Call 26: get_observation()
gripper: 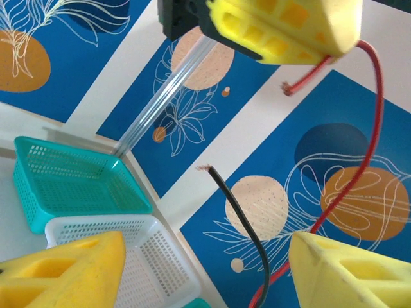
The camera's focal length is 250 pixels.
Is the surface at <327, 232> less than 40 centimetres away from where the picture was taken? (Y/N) N.
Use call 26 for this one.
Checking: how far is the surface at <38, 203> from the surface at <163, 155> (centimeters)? Approximately 42.2 centimetres.
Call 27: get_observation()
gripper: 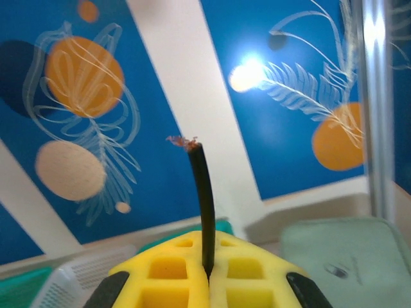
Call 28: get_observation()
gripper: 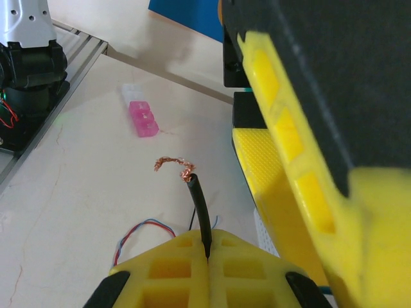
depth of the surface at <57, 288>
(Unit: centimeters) Approximately 30.6 centimetres.
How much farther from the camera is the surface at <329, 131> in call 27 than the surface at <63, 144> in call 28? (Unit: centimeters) 11.5 centimetres.
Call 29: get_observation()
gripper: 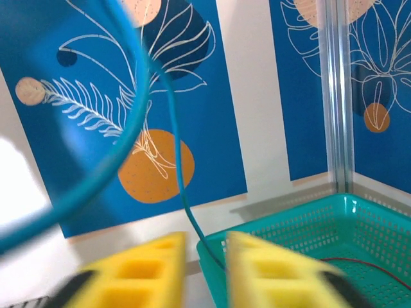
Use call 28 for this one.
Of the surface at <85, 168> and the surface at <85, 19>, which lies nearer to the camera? The surface at <85, 168>.
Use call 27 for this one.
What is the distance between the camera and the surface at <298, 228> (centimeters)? Approximately 56.7 centimetres.
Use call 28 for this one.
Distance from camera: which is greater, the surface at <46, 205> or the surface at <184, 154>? The surface at <184, 154>.
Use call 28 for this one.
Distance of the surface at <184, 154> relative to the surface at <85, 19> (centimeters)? Approximately 43.7 centimetres.
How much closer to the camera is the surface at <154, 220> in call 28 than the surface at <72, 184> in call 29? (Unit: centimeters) 10.2 centimetres.
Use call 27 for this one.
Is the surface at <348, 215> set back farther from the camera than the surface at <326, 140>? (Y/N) Y.
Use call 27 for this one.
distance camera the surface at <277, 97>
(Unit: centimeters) Approximately 51.9 centimetres.
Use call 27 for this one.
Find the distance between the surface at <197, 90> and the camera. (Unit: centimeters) Approximately 52.0 centimetres.
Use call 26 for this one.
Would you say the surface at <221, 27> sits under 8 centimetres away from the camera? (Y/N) N.
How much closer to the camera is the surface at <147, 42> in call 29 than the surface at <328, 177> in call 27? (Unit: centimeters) 11.8 centimetres.
